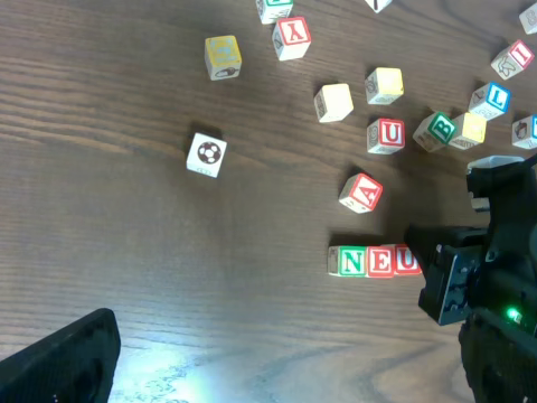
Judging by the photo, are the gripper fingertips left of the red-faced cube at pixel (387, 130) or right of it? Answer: left
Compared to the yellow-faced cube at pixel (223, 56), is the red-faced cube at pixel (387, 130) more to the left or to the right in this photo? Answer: right
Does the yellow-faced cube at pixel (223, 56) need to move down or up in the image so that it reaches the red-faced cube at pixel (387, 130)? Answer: down
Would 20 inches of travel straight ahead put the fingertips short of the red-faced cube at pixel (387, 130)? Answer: no
